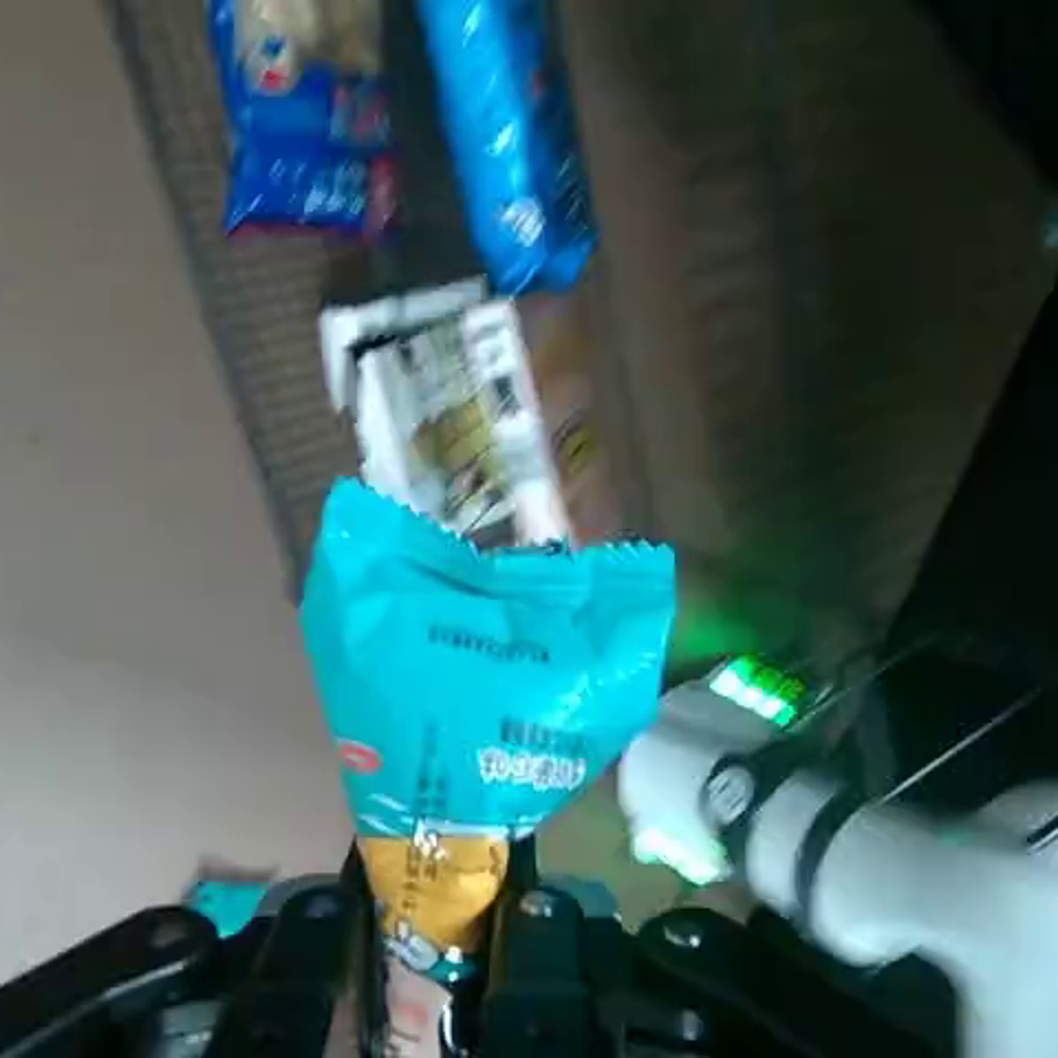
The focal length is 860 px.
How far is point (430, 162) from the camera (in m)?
0.547
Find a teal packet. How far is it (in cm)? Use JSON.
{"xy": [488, 640], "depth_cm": 10.4}
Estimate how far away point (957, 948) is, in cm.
47.4
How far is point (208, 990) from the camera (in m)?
0.094
